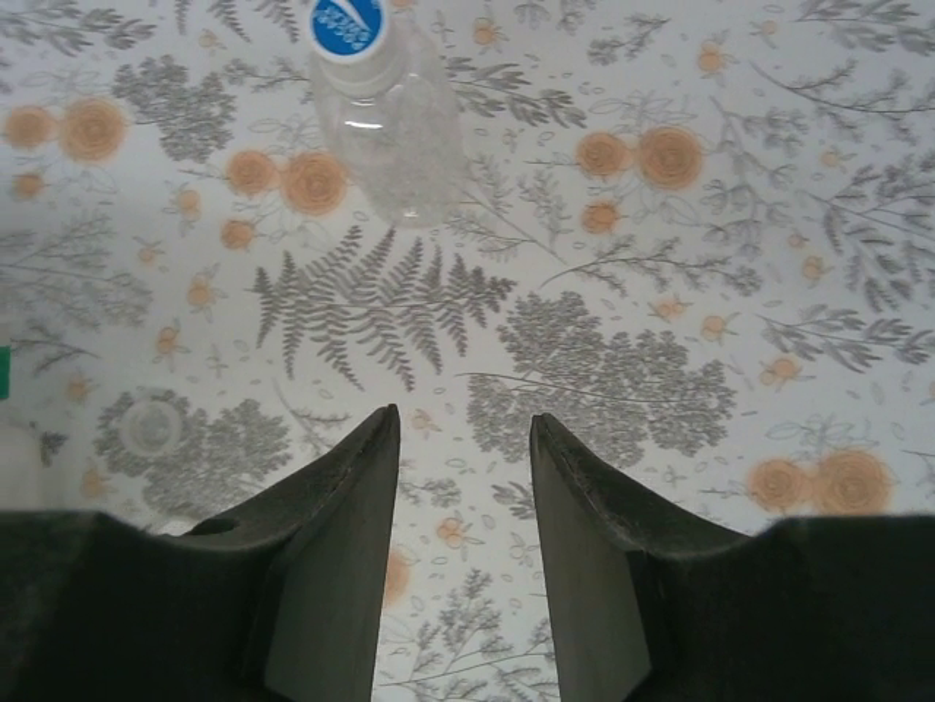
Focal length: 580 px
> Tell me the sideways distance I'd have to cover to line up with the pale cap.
0.190 meters to the left
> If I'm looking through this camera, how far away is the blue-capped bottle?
Approx. 0.240 meters
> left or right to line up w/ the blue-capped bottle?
Left
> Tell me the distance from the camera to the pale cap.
Approx. 0.345 meters
